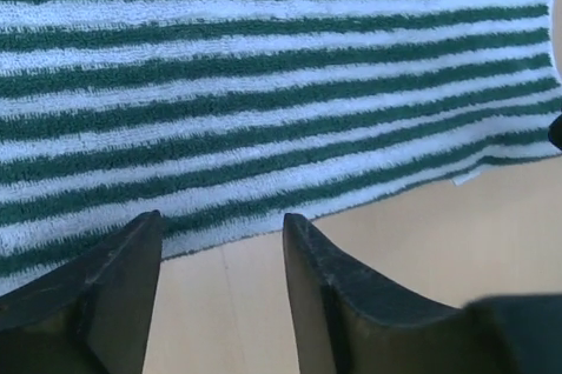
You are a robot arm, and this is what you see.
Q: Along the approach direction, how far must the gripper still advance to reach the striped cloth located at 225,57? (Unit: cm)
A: 8.7 cm more.
